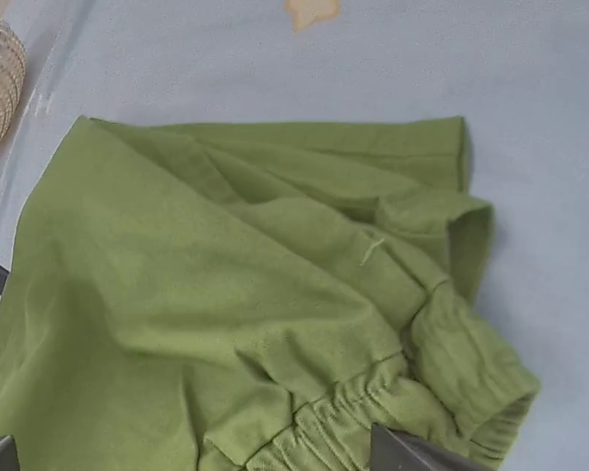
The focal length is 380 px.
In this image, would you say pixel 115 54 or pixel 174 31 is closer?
pixel 174 31

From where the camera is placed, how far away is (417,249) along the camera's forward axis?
11.2 centimetres

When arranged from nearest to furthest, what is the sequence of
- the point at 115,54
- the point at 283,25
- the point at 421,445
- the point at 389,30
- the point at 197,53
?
the point at 421,445 → the point at 389,30 → the point at 283,25 → the point at 197,53 → the point at 115,54

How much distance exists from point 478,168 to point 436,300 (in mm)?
49

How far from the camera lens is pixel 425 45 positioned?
0.14m

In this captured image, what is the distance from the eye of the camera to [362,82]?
15.6cm

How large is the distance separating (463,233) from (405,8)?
0.10m

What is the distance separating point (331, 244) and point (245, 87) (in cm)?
10.9

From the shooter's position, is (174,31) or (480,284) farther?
(174,31)

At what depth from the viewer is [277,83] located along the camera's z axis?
180 mm

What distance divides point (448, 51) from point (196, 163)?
4.40 inches

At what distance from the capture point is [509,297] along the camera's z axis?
11.1 cm

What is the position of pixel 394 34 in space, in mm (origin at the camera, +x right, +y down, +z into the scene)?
(45, -82, 153)

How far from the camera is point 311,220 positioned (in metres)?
0.13

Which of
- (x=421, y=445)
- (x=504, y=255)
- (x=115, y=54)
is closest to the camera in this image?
(x=421, y=445)

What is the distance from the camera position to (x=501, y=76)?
5.02 inches

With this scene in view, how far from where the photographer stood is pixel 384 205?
0.409ft

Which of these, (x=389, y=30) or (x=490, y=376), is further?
(x=389, y=30)

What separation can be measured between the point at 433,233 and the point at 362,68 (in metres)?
0.08

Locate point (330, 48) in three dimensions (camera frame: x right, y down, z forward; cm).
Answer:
(1.9, -8.4, 16.9)

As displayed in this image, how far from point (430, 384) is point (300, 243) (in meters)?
0.06

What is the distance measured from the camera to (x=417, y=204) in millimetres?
121

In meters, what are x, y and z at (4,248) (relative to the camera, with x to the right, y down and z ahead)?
(-0.293, 0.011, 0.315)
